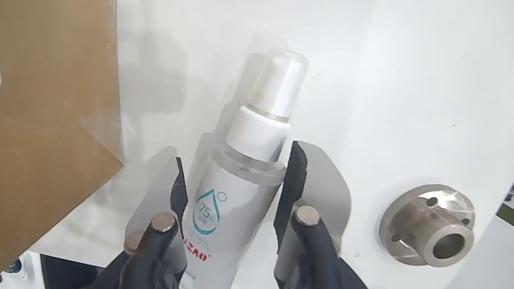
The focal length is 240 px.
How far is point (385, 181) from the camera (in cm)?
14.3
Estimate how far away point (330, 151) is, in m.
0.138
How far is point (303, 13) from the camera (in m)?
0.113
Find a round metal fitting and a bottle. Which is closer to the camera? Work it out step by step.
Round metal fitting: pixel (427, 225), depth ≈ 13.3 cm
Bottle: pixel (241, 178), depth ≈ 10.1 cm
Comparison: 10.1 < 13.3
Closer: bottle
